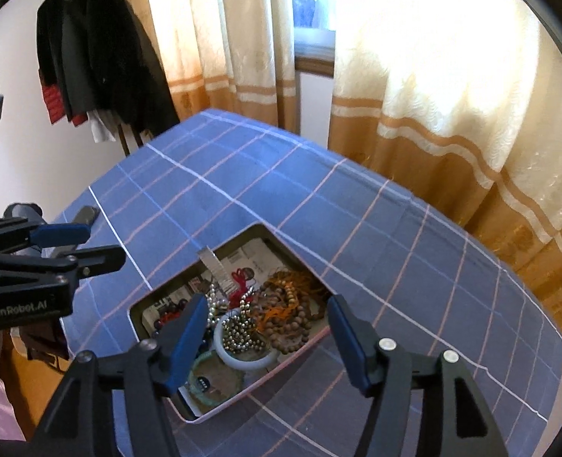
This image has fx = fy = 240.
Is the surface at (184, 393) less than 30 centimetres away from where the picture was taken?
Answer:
yes
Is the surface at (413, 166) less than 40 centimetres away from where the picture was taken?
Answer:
no
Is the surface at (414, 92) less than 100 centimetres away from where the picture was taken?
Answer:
yes
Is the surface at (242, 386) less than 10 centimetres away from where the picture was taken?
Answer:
no
